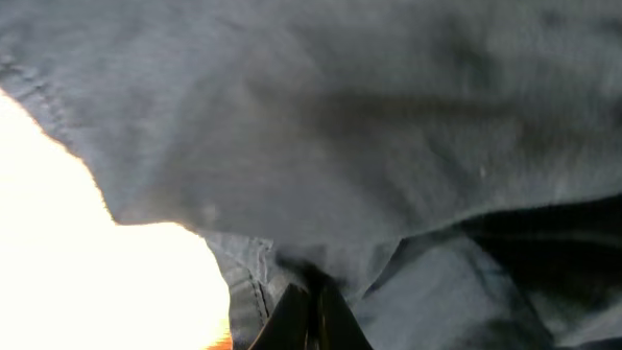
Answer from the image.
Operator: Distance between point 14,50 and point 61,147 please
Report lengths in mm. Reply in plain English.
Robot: Measured point to point, point 14,50 and point 61,147 are 34 mm apart.
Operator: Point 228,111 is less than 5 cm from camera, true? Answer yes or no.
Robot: no
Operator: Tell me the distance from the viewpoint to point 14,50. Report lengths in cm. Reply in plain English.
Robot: Measured from the camera, point 14,50 is 11.3 cm away.
